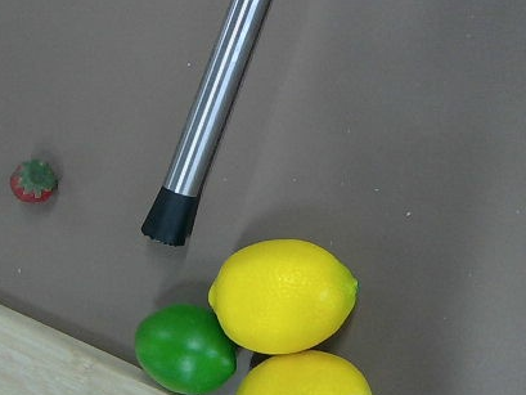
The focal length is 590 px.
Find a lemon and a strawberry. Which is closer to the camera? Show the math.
Lemon: pixel (282, 295), depth ≈ 34.2 cm
Strawberry: pixel (34, 180), depth ≈ 43.8 cm
Depths: 34.2 < 43.8
Answer: lemon
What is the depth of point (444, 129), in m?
0.376
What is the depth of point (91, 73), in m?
0.457
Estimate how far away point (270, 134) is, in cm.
41.0
